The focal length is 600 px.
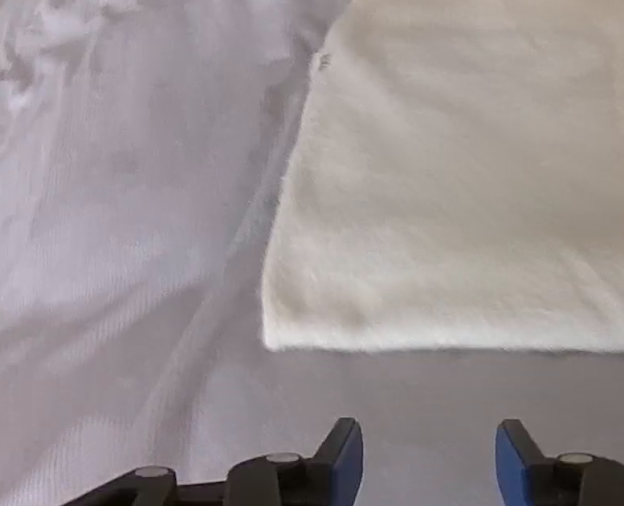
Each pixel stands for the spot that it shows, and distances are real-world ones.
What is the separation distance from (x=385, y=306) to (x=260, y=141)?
0.494 feet

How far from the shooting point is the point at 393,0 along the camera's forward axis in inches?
16.46

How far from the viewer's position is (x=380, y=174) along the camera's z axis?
0.346m

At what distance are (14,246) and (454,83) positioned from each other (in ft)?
1.109

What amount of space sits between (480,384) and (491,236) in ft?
0.273

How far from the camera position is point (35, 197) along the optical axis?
17.12 inches

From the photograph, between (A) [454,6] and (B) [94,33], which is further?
(B) [94,33]

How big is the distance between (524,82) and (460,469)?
242 millimetres

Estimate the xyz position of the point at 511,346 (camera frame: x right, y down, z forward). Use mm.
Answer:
(92, 44, 269)

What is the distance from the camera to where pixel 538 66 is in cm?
35.7

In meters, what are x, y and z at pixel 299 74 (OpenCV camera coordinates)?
(-0.012, -0.124, 0.406)

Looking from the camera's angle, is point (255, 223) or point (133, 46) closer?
point (255, 223)

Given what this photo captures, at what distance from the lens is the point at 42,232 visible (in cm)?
41.6

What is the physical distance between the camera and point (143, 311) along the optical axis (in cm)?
35.7

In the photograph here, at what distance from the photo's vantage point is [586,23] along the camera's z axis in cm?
36.3

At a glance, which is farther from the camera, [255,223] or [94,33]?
[94,33]

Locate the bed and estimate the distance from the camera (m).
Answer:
[67, 192], 0.424 m

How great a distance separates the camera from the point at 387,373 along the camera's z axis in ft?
0.913
